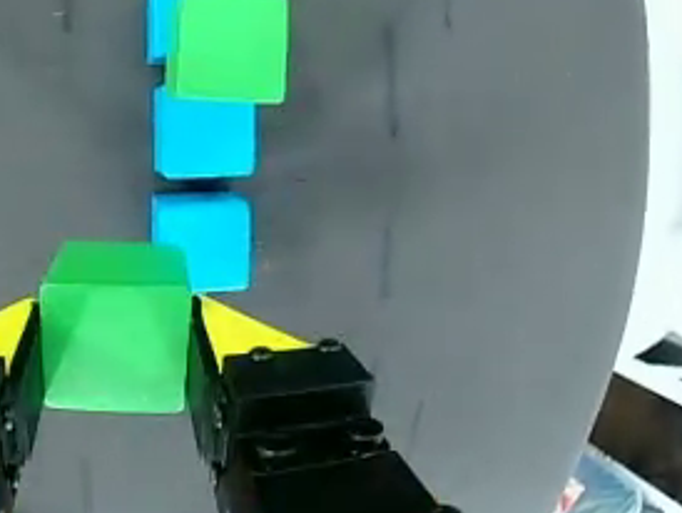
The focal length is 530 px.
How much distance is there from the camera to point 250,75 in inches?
5.12

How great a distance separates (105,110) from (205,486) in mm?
176

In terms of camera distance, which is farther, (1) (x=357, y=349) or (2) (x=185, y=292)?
(1) (x=357, y=349)

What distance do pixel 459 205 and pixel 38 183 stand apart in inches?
6.98

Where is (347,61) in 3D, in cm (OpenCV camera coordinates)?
(0.5, -7.5, 19.9)

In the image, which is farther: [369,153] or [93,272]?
[369,153]

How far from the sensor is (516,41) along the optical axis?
0.23 m

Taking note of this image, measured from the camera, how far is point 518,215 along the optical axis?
10.05 inches

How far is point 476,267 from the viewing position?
25.1 centimetres

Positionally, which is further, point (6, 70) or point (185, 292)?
point (6, 70)

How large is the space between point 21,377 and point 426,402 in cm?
22.0

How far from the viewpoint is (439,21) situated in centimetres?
21.2

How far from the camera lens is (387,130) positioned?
213mm

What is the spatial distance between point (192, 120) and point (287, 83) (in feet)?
0.17

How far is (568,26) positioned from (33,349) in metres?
0.28

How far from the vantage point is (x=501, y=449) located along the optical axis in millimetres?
303

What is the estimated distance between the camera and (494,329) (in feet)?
0.88

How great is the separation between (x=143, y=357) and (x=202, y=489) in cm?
16.2

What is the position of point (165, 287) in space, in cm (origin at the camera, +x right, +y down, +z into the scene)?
(-3.2, 0.6, 9.4)

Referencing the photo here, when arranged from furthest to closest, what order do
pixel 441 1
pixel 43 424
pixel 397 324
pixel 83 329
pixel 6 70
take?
1. pixel 397 324
2. pixel 441 1
3. pixel 43 424
4. pixel 6 70
5. pixel 83 329

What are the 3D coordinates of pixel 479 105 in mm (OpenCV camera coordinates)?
(66, -62, 230)

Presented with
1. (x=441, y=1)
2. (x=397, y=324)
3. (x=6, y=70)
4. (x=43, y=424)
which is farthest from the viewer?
(x=397, y=324)

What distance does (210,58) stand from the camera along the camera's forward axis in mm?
124
